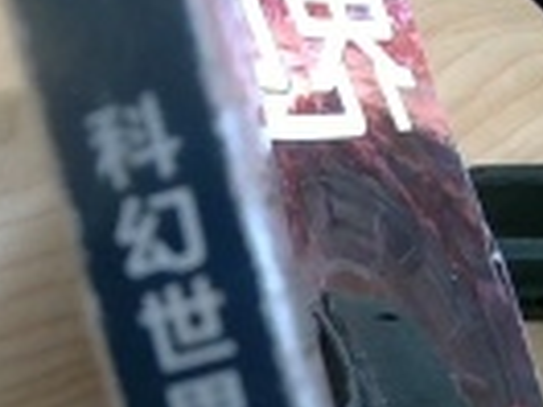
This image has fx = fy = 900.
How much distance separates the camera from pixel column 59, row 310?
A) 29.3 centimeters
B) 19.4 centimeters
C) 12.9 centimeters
B) 19.4 centimeters
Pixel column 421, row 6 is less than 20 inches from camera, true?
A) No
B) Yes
B) Yes
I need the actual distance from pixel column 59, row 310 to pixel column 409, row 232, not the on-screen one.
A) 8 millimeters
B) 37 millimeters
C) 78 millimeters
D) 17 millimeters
C) 78 millimeters
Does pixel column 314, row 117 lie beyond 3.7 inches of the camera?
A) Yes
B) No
A) Yes
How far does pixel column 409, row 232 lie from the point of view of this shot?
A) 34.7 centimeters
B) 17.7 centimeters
B) 17.7 centimeters
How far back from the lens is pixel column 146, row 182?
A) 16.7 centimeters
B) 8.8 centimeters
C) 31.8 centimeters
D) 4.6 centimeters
D) 4.6 centimeters
